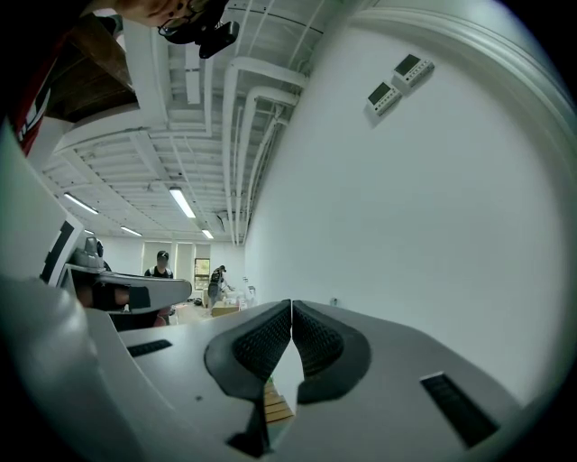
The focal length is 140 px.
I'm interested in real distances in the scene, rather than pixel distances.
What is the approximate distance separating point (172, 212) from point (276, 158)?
11.809ft

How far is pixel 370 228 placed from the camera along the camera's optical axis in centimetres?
31.5

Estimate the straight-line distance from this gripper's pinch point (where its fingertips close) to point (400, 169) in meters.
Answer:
0.337

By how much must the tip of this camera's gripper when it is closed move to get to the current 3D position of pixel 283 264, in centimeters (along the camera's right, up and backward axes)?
(-3.9, -17.5, -82.0)

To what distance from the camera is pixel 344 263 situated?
1.283 ft

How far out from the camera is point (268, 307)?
0.090 meters

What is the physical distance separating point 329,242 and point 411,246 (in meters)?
0.274

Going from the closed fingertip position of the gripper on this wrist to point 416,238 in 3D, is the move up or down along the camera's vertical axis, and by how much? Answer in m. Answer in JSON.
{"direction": "up", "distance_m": 0.040}

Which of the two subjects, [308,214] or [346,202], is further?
[308,214]

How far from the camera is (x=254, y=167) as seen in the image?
154.2cm

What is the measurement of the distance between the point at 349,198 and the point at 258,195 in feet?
7.248

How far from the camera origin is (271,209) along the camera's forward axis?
1353 millimetres

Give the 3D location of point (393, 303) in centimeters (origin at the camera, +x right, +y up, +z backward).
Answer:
(22.4, -15.5, -23.2)

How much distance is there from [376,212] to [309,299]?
0.457 m

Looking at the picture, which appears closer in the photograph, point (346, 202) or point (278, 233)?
point (346, 202)

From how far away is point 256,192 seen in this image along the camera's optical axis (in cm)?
247.4

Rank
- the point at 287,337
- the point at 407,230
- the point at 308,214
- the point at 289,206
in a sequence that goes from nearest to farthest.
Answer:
1. the point at 287,337
2. the point at 407,230
3. the point at 308,214
4. the point at 289,206

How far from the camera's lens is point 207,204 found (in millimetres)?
3114

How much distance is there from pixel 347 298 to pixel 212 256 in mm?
5070

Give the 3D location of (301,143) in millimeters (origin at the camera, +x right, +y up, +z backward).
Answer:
(69, 536, -741)

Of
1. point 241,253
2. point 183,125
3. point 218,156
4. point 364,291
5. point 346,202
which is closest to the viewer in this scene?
point 364,291

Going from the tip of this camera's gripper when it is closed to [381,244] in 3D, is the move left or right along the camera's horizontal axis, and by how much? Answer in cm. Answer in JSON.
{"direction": "right", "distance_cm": 21.9}

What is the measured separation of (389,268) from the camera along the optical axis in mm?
255

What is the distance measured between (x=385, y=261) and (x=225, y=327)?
326 millimetres

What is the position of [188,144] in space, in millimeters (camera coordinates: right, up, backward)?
(-1418, 1221, -1446)

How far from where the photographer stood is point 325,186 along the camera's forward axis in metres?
0.504

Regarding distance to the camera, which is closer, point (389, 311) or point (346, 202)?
point (389, 311)
